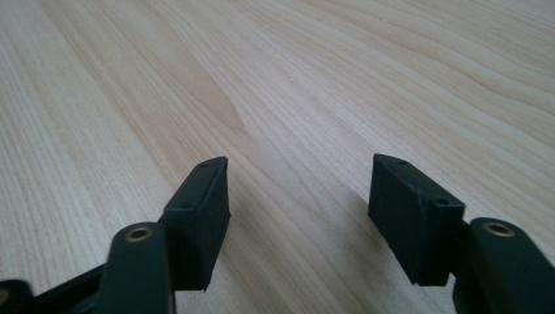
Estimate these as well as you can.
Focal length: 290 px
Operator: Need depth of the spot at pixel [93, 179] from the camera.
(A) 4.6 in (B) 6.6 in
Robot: A
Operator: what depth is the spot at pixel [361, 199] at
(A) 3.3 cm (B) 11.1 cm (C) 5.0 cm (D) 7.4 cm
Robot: B
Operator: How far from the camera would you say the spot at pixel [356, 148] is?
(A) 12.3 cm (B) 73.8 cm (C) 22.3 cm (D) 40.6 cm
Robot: A
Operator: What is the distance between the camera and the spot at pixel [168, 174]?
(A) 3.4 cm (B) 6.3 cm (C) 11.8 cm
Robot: C
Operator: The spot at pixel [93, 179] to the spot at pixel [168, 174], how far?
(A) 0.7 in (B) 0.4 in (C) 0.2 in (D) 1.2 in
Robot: D
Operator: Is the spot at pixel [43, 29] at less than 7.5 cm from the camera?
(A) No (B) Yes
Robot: A
